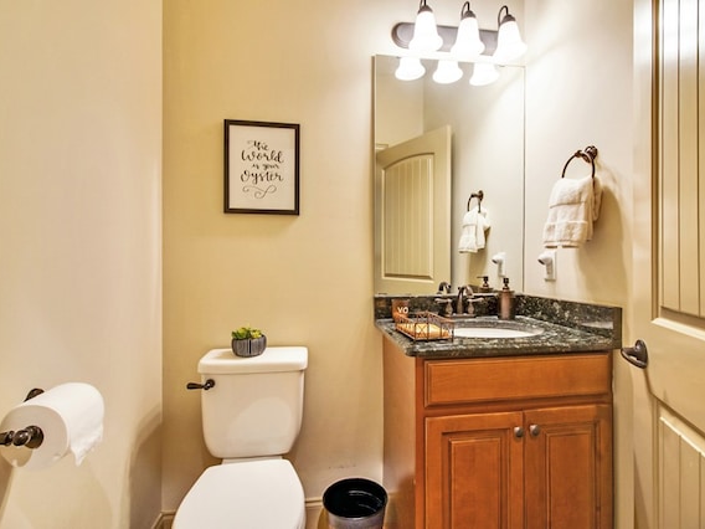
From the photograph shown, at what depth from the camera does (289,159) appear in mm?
1629

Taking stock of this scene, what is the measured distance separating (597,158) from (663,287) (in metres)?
0.67

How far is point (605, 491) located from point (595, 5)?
5.55 ft

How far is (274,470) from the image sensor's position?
4.14 ft

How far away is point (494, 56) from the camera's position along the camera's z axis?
5.57 feet

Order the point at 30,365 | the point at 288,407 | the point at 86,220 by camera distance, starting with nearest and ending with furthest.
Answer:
the point at 30,365 < the point at 86,220 < the point at 288,407

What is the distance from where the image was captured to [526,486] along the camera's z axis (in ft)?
3.82

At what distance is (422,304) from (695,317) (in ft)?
3.43

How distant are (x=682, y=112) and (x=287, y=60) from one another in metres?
1.44

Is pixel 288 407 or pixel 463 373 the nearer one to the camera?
pixel 463 373

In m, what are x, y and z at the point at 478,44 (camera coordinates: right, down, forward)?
(0.56, -0.97, 1.60)

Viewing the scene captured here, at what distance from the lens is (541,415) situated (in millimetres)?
1180

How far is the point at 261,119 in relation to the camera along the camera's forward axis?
5.33ft

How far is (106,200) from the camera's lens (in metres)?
1.13

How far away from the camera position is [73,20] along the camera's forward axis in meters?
0.95

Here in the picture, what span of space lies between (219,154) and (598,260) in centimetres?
155

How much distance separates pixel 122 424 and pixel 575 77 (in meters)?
2.03

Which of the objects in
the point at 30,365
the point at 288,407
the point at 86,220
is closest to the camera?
the point at 30,365

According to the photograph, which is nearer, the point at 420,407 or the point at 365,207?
the point at 420,407

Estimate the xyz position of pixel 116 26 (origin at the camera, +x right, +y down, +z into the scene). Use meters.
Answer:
(-0.72, -0.73, 1.16)

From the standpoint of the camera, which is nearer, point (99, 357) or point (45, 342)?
point (45, 342)

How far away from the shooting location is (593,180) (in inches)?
49.7

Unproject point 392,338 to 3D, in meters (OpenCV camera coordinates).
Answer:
(0.15, 0.26, 1.31)
